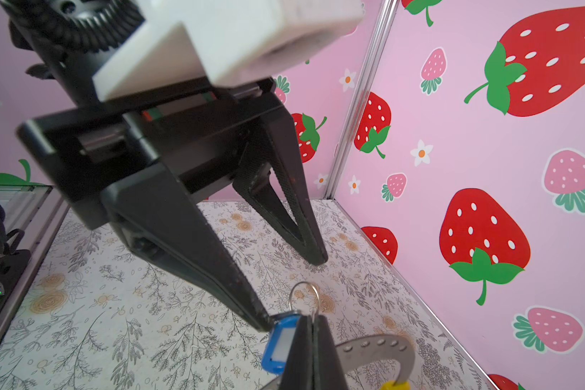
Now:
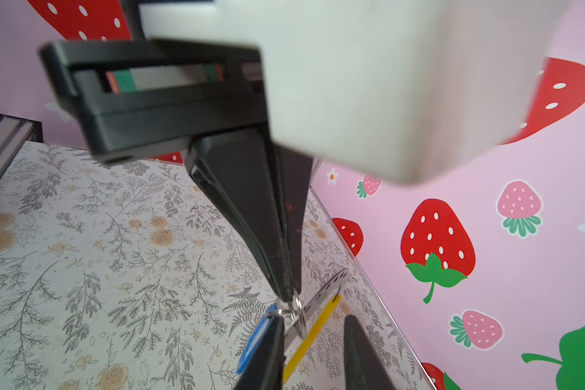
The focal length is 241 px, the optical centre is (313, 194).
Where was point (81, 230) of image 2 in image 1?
[121, 279]
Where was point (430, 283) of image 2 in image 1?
[481, 282]
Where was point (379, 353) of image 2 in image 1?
[435, 369]
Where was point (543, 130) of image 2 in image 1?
[582, 88]
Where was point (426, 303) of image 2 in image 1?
[481, 305]
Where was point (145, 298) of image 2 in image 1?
[184, 338]
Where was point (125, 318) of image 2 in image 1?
[167, 361]
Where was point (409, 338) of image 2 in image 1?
[468, 347]
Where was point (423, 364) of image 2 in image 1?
[490, 376]
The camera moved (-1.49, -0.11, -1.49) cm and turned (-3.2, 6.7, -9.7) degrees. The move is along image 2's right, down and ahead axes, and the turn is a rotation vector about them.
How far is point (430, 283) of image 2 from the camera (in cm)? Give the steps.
Same point in image 1: (481, 282)
Lens distortion: small
Corrected for the turn = (481, 282) rotated by (3.2, -6.7, 9.7) degrees = (425, 284)
Shift in x = 425 - 430 = -5 px, too small to triangulate
Depth by eye ~ 55.9 cm
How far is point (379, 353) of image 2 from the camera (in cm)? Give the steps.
Same point in image 1: (435, 369)
Lens distortion: small, but non-square pixels can throw off triangulation
Depth by eye ~ 50.0 cm
